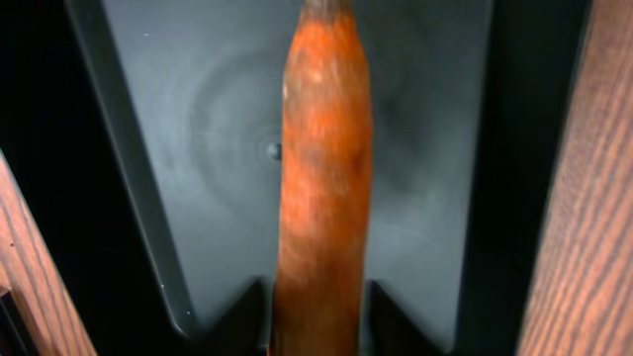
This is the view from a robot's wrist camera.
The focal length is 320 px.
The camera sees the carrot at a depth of 74 mm.
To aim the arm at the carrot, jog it 2 mm right and 16 mm up.
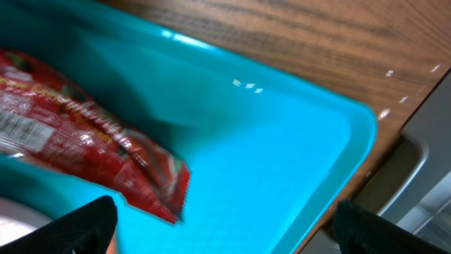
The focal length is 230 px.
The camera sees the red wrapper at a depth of 103 mm.
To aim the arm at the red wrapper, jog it 76 mm left and 27 mm up.
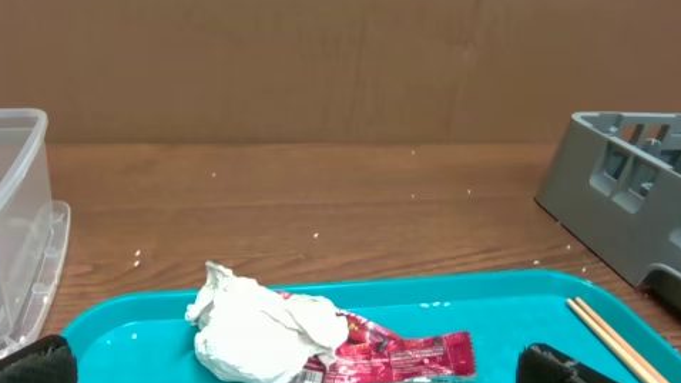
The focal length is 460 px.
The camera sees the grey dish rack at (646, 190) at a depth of 407 mm.
